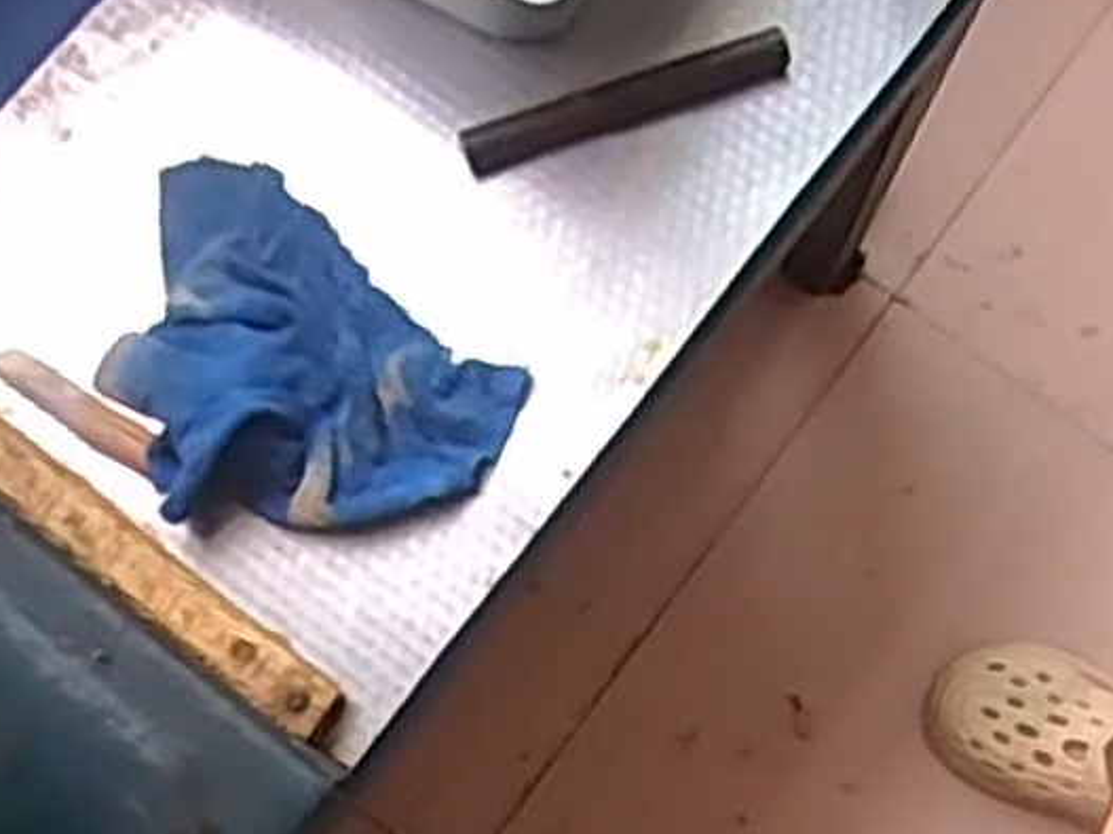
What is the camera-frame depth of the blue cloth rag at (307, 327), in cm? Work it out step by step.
Opposite edges: (96, 381), (533, 381)
True span across the view ≈ 22.2 cm
Apparent span = 533 - 96 = 437 px
Focal length ≈ 1680 px
Depth = focal length × true span / apparent span = 1680 × 22.2 / 437 = 85.3 cm
